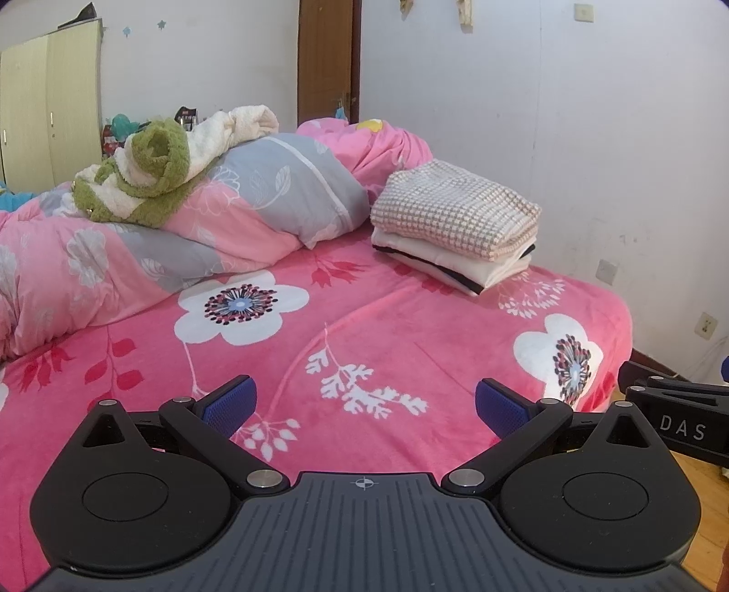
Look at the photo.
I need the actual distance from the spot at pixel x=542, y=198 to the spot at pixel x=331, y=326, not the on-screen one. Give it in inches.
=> ~47.9 inches.
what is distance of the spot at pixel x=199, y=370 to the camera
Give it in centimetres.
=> ~43.8 centimetres.
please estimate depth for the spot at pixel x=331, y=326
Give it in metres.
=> ~0.518 metres.
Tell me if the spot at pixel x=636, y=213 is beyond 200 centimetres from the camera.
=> No.
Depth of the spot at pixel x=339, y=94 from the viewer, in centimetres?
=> ~201.9 centimetres.
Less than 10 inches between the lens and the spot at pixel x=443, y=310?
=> No.
